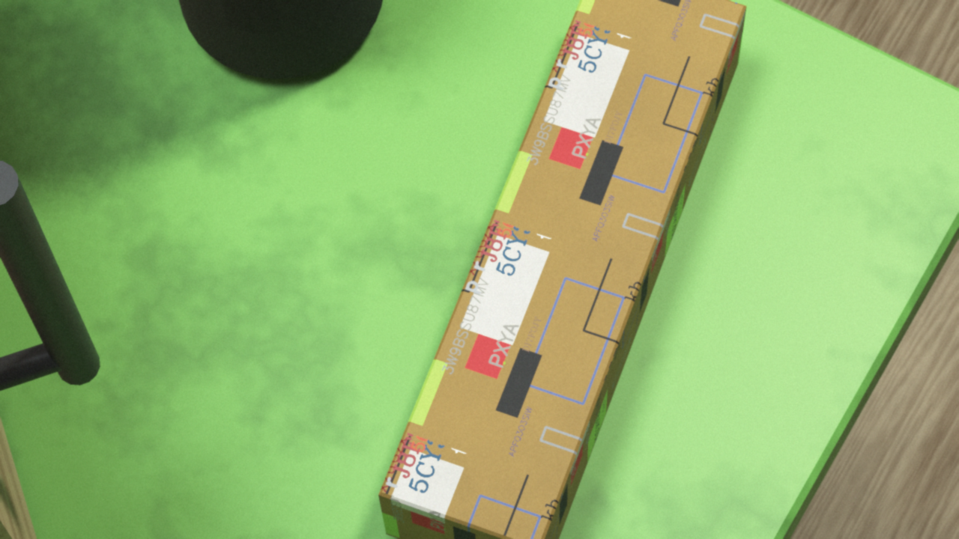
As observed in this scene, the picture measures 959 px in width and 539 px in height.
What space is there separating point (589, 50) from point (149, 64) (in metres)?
0.138

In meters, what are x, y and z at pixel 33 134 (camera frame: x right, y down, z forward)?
(-0.133, -0.040, 0.771)

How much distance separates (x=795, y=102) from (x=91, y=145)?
210 mm

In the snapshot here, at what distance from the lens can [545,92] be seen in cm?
73.1

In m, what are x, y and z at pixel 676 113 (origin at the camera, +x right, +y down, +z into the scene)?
(0.055, -0.044, 0.727)

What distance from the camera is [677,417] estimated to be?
2.399ft

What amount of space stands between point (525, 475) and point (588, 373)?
0.034 m

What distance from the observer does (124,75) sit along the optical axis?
0.778 meters

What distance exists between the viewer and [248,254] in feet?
2.474

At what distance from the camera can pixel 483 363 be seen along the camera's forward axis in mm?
699

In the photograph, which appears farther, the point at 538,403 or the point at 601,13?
the point at 601,13

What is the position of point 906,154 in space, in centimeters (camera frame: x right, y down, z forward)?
(12.6, -3.4, 76.1)

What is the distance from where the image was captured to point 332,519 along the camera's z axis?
0.722 m

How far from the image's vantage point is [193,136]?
2.525 feet

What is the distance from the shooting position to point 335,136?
30.25 inches

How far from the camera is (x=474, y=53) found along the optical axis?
2.553 ft

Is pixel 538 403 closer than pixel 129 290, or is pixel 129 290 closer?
pixel 538 403

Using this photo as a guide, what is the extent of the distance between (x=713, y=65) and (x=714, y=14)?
16 millimetres

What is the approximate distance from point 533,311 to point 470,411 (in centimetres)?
3.3

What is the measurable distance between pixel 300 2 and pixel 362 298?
87mm
